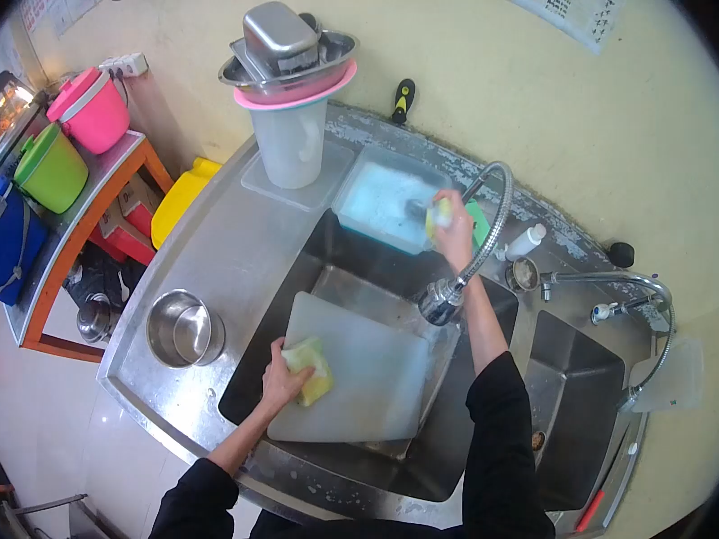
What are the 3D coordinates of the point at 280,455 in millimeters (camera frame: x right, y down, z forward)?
(-126, 303, 363)

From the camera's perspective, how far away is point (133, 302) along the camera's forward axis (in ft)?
1.298

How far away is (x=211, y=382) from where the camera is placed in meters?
0.395

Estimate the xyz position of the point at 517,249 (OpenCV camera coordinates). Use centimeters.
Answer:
(33.5, -4.4, 51.5)

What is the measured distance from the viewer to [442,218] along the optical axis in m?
0.409

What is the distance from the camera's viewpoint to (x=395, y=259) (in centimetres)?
68.1

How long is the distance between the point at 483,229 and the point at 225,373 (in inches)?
22.92

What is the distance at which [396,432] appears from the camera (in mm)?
619

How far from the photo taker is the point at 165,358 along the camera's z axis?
1.336 ft

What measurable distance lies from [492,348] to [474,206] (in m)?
0.322

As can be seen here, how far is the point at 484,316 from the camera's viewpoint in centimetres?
37.5

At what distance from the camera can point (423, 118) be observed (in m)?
0.485

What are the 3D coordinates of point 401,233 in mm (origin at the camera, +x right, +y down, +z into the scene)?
(79, -67, 517)

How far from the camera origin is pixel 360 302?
789 millimetres
